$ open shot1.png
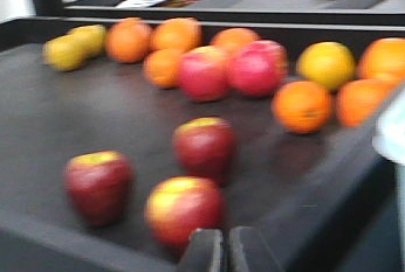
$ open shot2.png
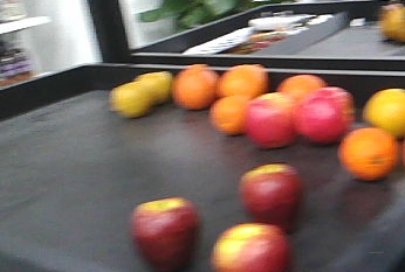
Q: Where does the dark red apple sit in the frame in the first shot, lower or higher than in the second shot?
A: Higher.
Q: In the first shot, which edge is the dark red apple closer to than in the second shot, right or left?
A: Left.
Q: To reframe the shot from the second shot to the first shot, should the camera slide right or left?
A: Right.
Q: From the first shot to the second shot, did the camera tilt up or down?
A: Up.
